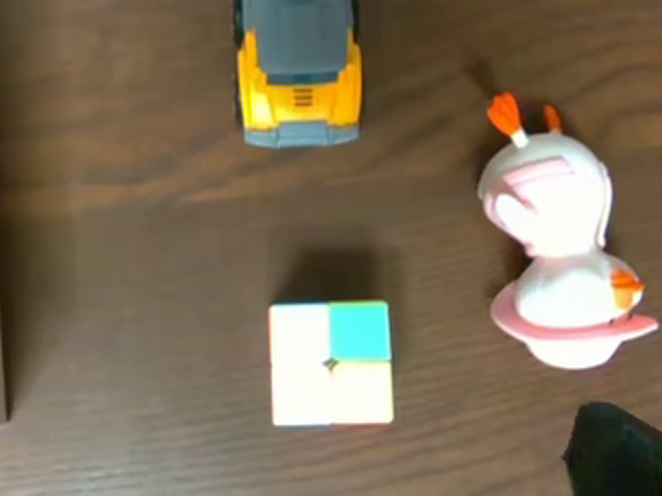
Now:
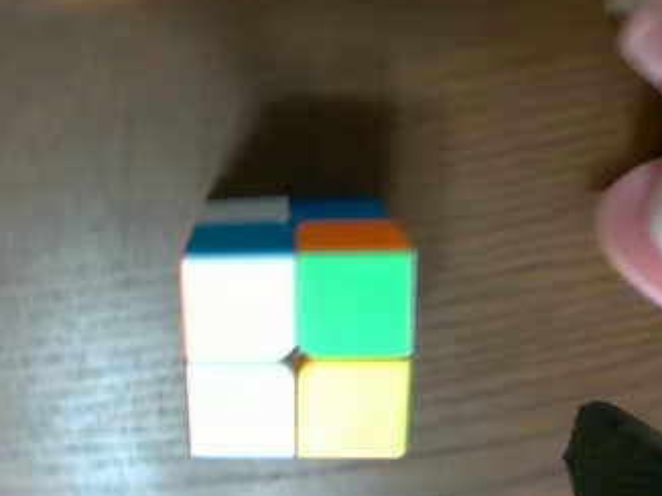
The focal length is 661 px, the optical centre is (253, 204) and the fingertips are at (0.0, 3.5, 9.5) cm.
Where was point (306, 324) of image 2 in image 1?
[335, 343]
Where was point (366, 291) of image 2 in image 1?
[365, 326]
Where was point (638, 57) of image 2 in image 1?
[490, 217]
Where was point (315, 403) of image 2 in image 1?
[342, 388]
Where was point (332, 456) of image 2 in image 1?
[353, 424]
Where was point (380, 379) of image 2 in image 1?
[375, 372]
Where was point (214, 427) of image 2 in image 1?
[287, 403]
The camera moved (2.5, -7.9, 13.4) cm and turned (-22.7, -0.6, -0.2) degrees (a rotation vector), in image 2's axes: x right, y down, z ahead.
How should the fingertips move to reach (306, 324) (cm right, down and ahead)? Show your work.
In image 1: (335, 343)
Lens distortion: small
Without the rotation = (335, 343) rotated by (22.7, 0.6, 0.2) degrees = (342, 78)
Parallax in y = 78 - 324 = -246 px
Pixels from centre = 78 - 204 = -126 px
Depth = (focal length · move down - pixels from centre · move ahead) / parallax = (661 · (-7.9) - (-126) · 13.4) / (-246) = (-5221.9 - (-1688.4)) / (-246) = -3533.5 / (-246) = 14.4 cm
Right of the camera = (x - centre x) · depth / focal length = (306 - 253) · 14.4 / 661 = 1.2 cm
Down from the camera = (y - centre y) · depth / focal length = (324 - 204) · 14.4 / 661 = 2.6 cm
From the fingertips = (right, down, depth) - fingertips = (1.2, 2.6, 14.4) - (0.0, 3.5, 9.5) = (1.2, -0.9, 4.9) cm
Between the fingers? no
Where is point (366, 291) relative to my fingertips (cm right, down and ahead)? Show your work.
In image 1: (365, 326)
Lens distortion: small
Without the rotation = (365, 326) rotated by (22.7, 0.6, 0.2) degrees = (373, 61)
Parallax in y = 61 - 291 = -230 px
Pixels from centre = 61 - 204 = -143 px
Depth = (focal length · move down - pixels from centre · move ahead) / parallax = (661 · (-7.9) - (-143) · 13.4) / (-230) = (-5221.9 - (-1916.2)) / (-230) = -3305.7 / (-230) = 14.4 cm
Right of the camera = (x - centre x) · depth / focal length = (366 - 253) · 14.4 / 661 = 2.5 cm
Down from the camera = (y - centre y) · depth / focal length = (291 - 204) · 14.4 / 661 = 1.9 cm
From the fingertips = (right, down, depth) - fingertips = (2.5, 1.9, 14.4) - (0.0, 3.5, 9.5) = (2.5, -1.6, 4.9) cm
Between the fingers? no
